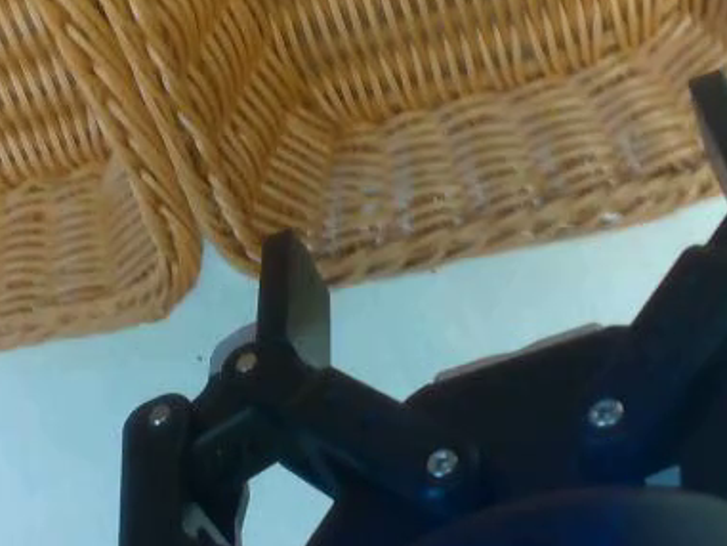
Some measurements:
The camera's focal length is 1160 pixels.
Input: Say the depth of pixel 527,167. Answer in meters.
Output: About 0.367 meters.
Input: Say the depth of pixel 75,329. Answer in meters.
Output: About 0.398 meters.
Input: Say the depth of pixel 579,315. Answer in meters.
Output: About 0.464 meters.
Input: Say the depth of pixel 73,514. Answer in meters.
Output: About 0.577 meters.
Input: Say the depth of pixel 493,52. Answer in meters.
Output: About 0.381 meters.
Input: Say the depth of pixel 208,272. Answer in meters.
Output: About 0.466 meters.
